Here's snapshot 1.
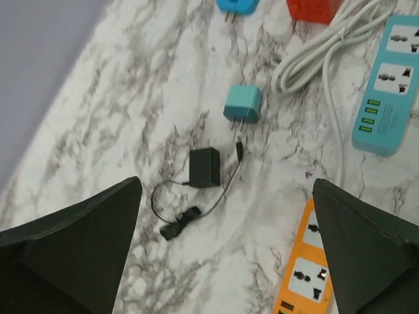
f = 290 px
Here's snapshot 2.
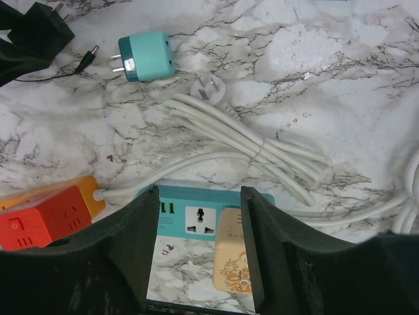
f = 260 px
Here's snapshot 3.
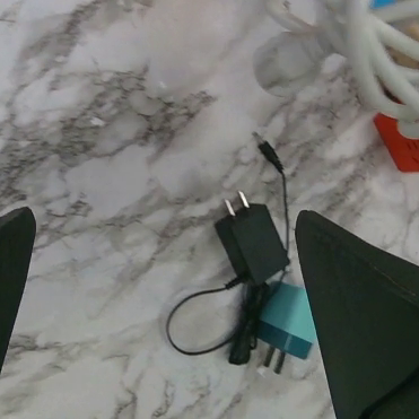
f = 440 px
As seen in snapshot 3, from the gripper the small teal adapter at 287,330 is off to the right.
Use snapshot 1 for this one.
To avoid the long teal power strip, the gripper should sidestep left.
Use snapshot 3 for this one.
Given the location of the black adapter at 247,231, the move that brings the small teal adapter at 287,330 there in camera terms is 27 millimetres to the left, 67 millimetres up and 7 millimetres forward.
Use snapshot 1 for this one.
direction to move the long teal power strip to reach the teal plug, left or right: left
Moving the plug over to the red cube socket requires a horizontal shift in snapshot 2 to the left.
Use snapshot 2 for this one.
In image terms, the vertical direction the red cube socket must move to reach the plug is up.
